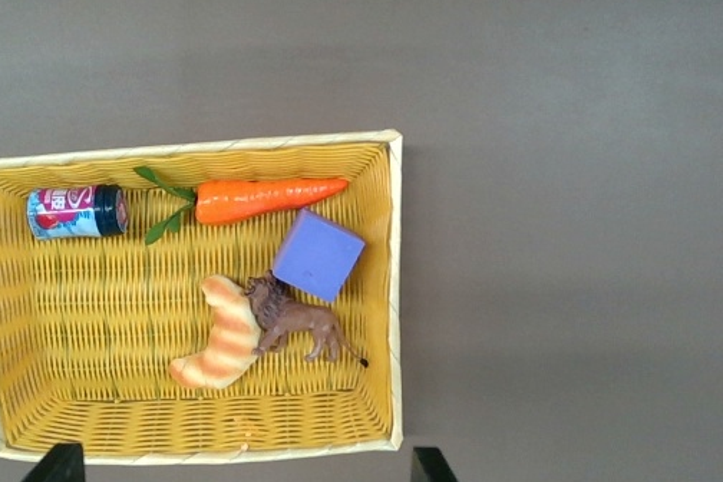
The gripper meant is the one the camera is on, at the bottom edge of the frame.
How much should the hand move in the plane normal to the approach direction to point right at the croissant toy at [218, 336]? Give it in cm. left: 5.4 centimeters and down: 5.7 centimeters
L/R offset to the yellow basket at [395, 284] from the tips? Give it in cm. right: 10.5 centimeters
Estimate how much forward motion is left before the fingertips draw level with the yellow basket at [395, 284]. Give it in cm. 32.2 centimeters
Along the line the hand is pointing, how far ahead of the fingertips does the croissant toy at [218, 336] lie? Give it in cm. 36.2 centimeters
